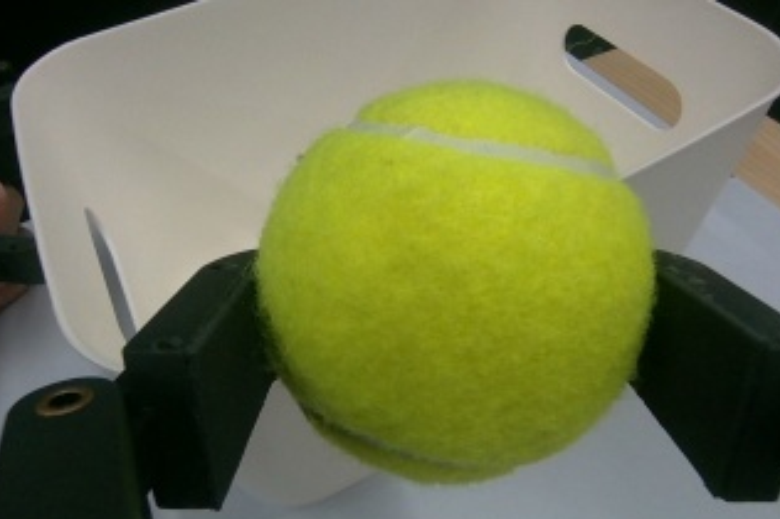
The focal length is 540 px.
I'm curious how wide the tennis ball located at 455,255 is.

6.2 cm

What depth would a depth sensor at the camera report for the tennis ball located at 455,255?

7.1 cm

